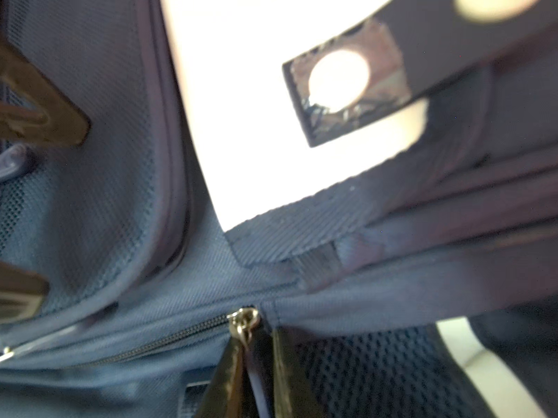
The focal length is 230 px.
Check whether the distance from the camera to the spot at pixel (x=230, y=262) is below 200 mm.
Yes.
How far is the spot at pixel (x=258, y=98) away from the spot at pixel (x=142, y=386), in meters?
0.124
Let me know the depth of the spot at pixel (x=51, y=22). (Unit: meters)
0.110
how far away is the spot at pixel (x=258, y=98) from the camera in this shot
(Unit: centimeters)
7.2
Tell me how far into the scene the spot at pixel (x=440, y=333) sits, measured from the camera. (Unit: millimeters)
90
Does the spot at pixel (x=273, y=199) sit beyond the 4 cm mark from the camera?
Yes.
